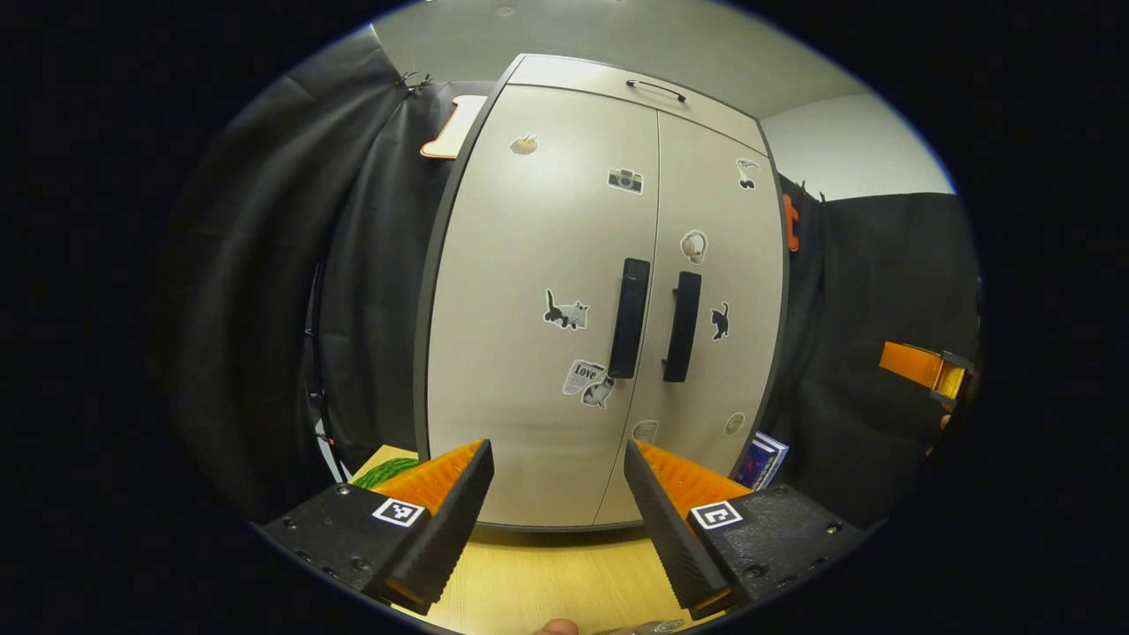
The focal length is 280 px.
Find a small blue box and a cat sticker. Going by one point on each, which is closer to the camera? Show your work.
Small blue box: pixel (761, 459), depth ~ 37.7 cm
Cat sticker: pixel (567, 312), depth ~ 30.6 cm
Compare the depths: 30.6 < 37.7
Answer: cat sticker
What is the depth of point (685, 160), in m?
0.305
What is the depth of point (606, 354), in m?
0.315
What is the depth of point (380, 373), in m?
0.605
